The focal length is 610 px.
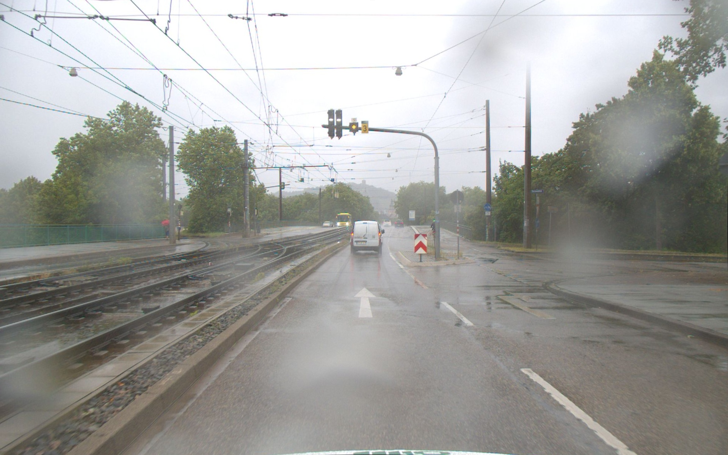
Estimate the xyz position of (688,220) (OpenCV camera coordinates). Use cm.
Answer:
(2139, -19, 4112)

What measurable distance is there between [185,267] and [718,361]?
60.2 feet

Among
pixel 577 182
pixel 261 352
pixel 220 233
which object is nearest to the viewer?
pixel 261 352

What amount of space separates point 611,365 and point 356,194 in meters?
18.4

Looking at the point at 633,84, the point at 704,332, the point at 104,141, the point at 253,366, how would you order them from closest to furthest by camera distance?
the point at 253,366
the point at 704,332
the point at 633,84
the point at 104,141

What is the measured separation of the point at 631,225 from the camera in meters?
41.9

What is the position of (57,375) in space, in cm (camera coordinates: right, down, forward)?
(-317, 146, 620)

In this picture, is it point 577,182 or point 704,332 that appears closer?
point 704,332

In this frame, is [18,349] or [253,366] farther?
[18,349]

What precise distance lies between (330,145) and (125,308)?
52.2ft

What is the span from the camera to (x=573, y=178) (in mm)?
46282

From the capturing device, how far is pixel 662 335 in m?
8.82

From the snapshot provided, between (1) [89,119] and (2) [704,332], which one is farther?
(1) [89,119]

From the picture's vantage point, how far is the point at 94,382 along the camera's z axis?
5315 millimetres

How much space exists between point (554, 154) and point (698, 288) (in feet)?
123

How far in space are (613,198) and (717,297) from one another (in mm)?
32117

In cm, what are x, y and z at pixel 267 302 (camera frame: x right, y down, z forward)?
(-186, 136, 1105)

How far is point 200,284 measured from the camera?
16086 millimetres

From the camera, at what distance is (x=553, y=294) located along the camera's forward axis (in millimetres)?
14597

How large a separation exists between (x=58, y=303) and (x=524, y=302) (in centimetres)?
958

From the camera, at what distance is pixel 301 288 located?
14988mm

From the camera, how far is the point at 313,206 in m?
26.6

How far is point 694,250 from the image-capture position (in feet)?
130
